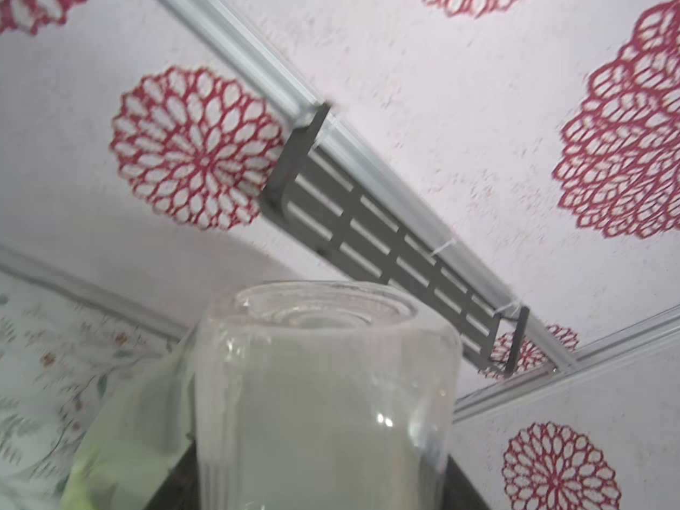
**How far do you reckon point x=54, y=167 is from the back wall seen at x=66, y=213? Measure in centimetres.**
6.8 cm

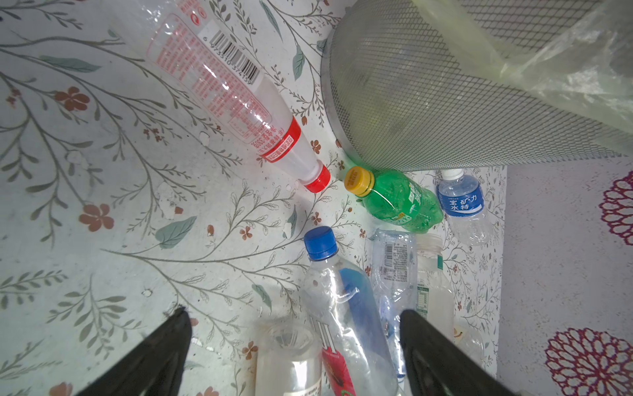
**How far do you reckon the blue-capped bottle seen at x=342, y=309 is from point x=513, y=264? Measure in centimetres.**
72.2 cm

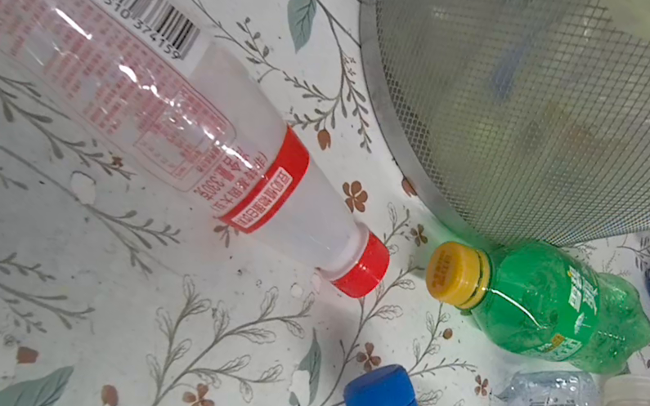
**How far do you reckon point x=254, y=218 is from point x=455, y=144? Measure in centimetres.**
11.2 cm

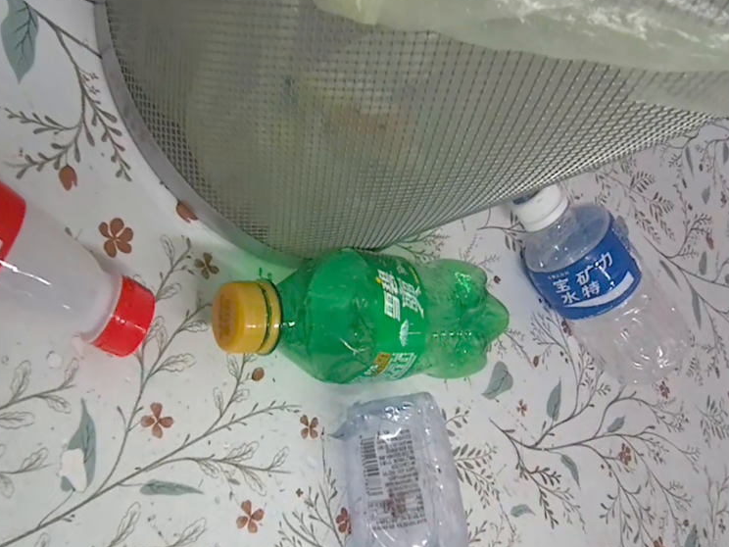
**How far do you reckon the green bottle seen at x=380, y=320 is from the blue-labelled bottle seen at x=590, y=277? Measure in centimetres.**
20.4 cm

